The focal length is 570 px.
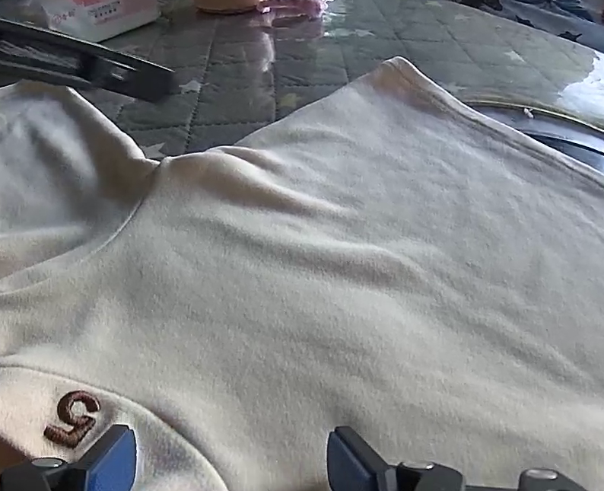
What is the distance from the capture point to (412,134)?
340mm

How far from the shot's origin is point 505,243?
0.857ft

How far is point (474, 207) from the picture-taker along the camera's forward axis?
28.2cm

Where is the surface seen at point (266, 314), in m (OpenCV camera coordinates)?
(-0.014, 0.027, 0.217)

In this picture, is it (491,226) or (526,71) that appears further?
(526,71)

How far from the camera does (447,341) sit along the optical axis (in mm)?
212

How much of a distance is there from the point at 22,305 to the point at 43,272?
0.073 feet

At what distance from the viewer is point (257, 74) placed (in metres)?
0.42

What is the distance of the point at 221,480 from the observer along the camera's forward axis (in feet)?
0.51

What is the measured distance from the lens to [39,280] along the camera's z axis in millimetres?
224

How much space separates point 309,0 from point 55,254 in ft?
1.25

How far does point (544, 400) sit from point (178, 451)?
0.13 m

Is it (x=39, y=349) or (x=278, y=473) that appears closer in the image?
(x=278, y=473)

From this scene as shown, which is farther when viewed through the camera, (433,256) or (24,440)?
(433,256)

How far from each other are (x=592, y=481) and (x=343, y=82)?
319mm

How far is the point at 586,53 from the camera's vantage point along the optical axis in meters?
0.50

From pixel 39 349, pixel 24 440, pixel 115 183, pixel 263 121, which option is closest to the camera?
pixel 24 440

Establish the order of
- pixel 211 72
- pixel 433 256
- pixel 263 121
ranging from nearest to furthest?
pixel 433 256
pixel 263 121
pixel 211 72

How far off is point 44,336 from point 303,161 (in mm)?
167

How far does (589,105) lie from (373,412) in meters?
0.34

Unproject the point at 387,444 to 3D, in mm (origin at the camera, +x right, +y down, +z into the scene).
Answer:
(29, 63, 173)

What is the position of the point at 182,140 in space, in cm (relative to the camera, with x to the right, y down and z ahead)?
(-7.1, -6.5, 33.7)

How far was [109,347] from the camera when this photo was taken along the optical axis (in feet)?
0.65
